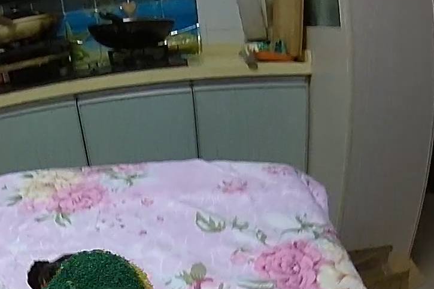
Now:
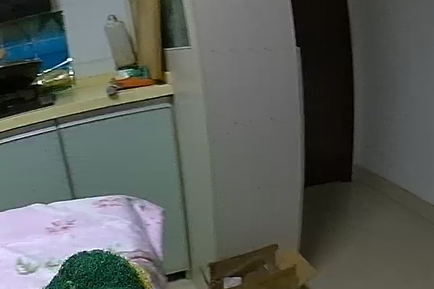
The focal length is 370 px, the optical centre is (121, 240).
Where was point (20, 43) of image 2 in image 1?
[148, 1]
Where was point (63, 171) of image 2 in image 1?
[192, 134]
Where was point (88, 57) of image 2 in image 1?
[216, 25]
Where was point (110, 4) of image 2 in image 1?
out of view
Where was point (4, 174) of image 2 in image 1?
[129, 129]
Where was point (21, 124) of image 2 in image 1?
[154, 80]
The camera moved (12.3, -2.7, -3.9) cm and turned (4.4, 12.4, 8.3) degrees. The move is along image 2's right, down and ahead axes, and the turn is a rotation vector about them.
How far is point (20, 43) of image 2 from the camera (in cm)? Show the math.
Match in image 1: (148, 1)
Lens distortion: too large to triangulate
Estimated depth ~ 144.4 cm
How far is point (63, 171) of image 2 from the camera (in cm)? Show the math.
Match in image 1: (192, 134)
Lens distortion: too large to triangulate
Estimated depth ~ 119.3 cm
